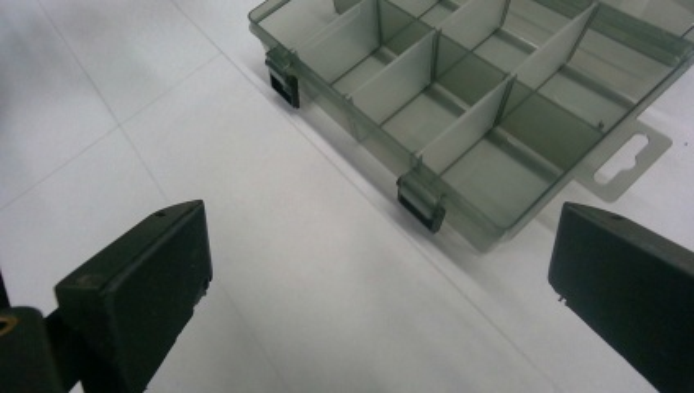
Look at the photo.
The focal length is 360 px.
Relative to the camera, the point at (x=465, y=316) sits at a depth of 16.7 cm.
The distance from the point at (x=598, y=365) to the point at (x=357, y=180) is 14.1 cm.
Relative to the camera, the point at (x=357, y=180) sits at a depth of 20.6 cm.
The straight-line distance between the point at (x=261, y=290) and the point at (x=516, y=87) is 16.4 cm.
The nearer to the camera, of the point at (x=598, y=365) and the point at (x=473, y=99), is the point at (x=598, y=365).
The point at (x=288, y=174) is at a depth of 21.6 cm.
The straight-line distance between the point at (x=288, y=174) and the point at (x=473, y=99) is 11.7 cm.
